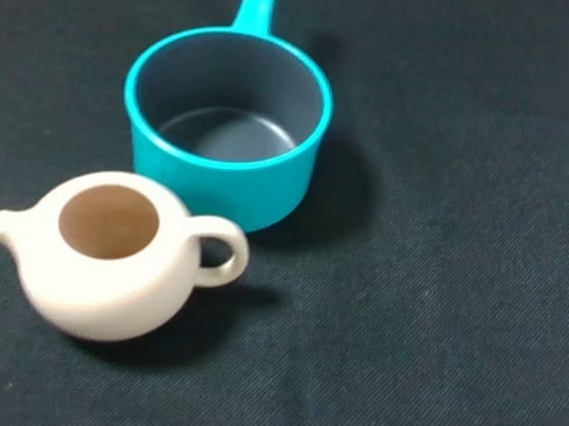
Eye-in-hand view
Estimate the camera's range to the surface at (371, 146). Use a full sentence.

In this image, the depth of the surface at (371, 146) is roughly 535 mm.

how far away is the surface at (64, 129) from the camera in this shot
Use a full sentence.

The picture puts the surface at (64, 129) at a depth of 508 mm.

The surface at (167, 118) — depth? Use a full sentence.

The surface at (167, 118) has a depth from the camera of 520 mm.

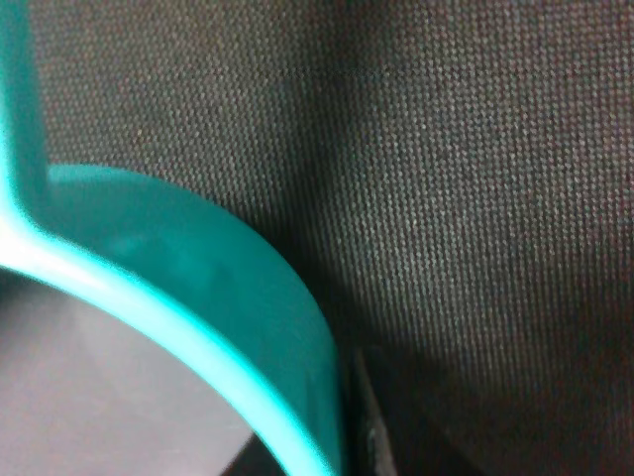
Estimate the camera's range to the surface at (109, 52). Use a full sentence.

In this image, the depth of the surface at (109, 52) is roughly 152 mm.

how far away is the surface at (406, 297) from the camera in this shot
Use a full sentence.

The picture puts the surface at (406, 297) at a depth of 163 mm.

The surface at (299, 162) — depth? Use a full sentence.

The surface at (299, 162) has a depth from the camera of 155 mm.

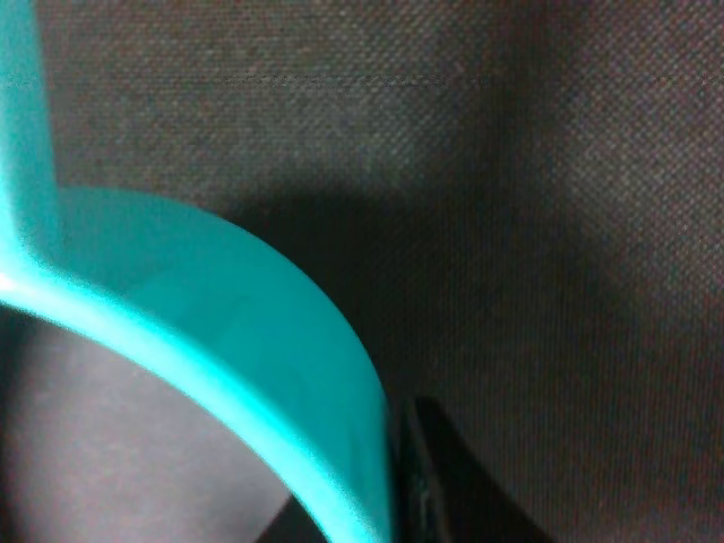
Estimate the camera's range to the surface at (215, 39). Use a full sentence.

In this image, the depth of the surface at (215, 39) is roughly 175 mm.

how far away is the surface at (152, 119) from the camera in this shot
Use a full sentence.

The picture puts the surface at (152, 119) at a depth of 179 mm.

The surface at (268, 87) — depth? Use a full sentence.

The surface at (268, 87) has a depth from the camera of 177 mm.

